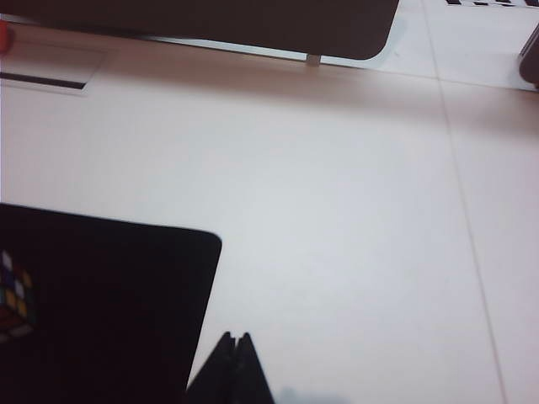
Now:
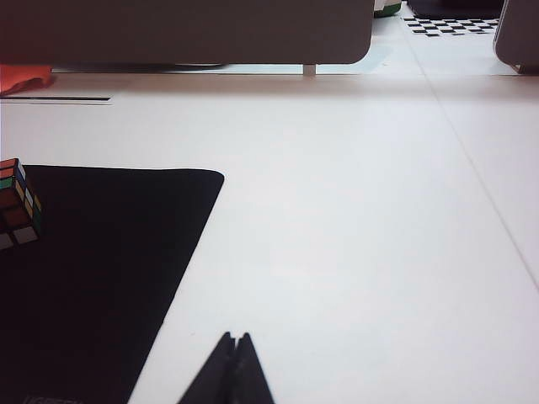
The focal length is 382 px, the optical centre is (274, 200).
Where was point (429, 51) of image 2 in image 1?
[447, 32]
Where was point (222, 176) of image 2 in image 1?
[219, 241]
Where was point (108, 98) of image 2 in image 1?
[81, 86]
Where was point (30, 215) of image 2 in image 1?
[24, 315]
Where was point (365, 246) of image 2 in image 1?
[361, 357]
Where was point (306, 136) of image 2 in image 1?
[307, 178]
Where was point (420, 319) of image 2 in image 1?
out of view
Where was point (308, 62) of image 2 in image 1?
[314, 53]
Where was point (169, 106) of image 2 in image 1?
[155, 107]
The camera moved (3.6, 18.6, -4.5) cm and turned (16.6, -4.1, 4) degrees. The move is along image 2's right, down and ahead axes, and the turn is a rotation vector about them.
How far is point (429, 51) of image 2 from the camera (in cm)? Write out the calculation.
In image 1: (447, 32)
Lens distortion: small
Corrected for the turn = (447, 32) rotated by (-16.6, 4.1, -4) degrees = (457, 137)
Parallax in y = 137 - 51 = 86 px
Pixels from centre = 137 - 200 = -63 px
Depth = (focal length · move down - pixels from centre · move ahead) / parallax = (382 · 18.6 - (-63) · (-4.5)) / 86 = (7105.2 - 283.5) / 86 = 6821.7 / 86 = 79.3 cm
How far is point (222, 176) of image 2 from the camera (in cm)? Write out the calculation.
In image 1: (219, 241)
Lens distortion: small
Corrected for the turn = (219, 241) rotated by (-16.6, 4.1, -4) degrees = (251, 362)
Parallax in y = 362 - 176 = 186 px
Pixels from centre = 362 - 200 = 162 px
Depth = (focal length · move down - pixels from centre · move ahead) / parallax = (382 · 18.6 - 162 · (-4.5)) / 186 = (7105.2 - (-729)) / 186 = 7834.2 / 186 = 42.1 cm
